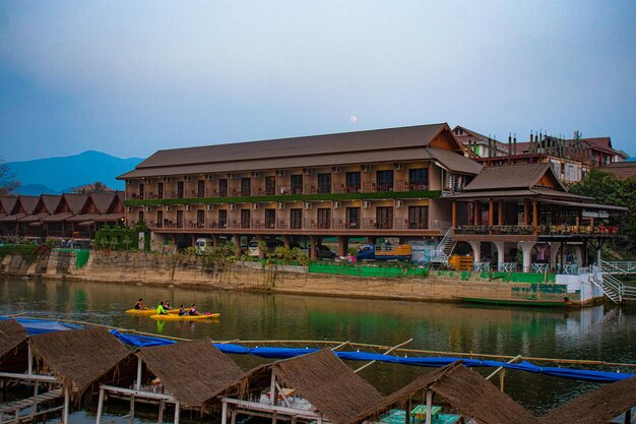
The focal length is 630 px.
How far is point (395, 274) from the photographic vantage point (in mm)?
47844

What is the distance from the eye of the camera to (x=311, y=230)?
2242 inches

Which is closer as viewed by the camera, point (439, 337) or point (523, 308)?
point (439, 337)

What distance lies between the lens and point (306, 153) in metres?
60.7

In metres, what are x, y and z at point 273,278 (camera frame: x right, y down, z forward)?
(-3.72, 5.55, 53.34)

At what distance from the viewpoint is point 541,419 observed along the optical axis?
16641 millimetres

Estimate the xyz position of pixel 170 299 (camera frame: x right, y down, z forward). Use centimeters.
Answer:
(-1152, 681, 4947)

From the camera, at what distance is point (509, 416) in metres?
16.4

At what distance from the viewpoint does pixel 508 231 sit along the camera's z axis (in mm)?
46188

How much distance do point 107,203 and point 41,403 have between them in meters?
60.0

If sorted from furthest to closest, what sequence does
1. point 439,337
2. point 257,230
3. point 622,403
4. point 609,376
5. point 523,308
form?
point 257,230
point 523,308
point 439,337
point 609,376
point 622,403

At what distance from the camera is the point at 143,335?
91.5 feet

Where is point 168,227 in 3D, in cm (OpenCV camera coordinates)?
(-1600, 163, 6775)

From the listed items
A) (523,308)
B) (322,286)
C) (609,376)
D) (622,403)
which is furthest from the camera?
(322,286)

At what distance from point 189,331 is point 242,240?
1370 inches

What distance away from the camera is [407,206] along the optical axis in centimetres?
5312

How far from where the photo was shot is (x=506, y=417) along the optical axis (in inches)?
641

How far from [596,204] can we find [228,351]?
36522mm

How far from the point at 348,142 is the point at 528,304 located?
24.1 m

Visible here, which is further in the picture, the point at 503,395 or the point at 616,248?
the point at 616,248

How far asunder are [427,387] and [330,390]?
2.93 meters

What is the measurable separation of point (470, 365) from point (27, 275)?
57.9 m

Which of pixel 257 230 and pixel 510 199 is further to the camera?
pixel 257 230
